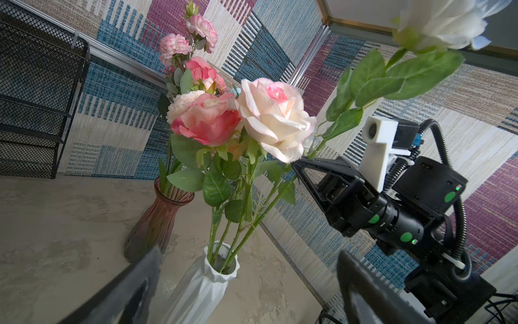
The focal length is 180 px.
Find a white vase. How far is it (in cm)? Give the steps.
Location: (198, 293)
Opposite edges: (181, 278), (218, 303)
Span in the image = √((218 - 181)² + (303 - 278)²) = 45 px
Actual span ≈ 7.6 cm
Depth = focal length · actual span / span in the image = 180 · 7.6 / 45 = 30.4 cm
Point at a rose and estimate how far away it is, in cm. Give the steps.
Location: (279, 125)
Opposite edges: (239, 102), (310, 134)
Span in the image = √((310 - 239)² + (134 - 102)²) = 78 px
Actual span ≈ 7.0 cm
Depth = focal length · actual span / span in the image = 180 · 7.0 / 78 = 16.2 cm
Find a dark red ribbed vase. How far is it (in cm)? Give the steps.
Location: (152, 230)
Opposite edges: (141, 217), (171, 232)
Span in the image = √((171 - 141)² + (232 - 217)²) = 34 px
Actual span ≈ 8.1 cm
Depth = focal length · actual span / span in the image = 180 · 8.1 / 34 = 42.9 cm
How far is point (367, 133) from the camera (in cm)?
24.0
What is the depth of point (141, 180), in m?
0.73
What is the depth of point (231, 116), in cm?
19.1
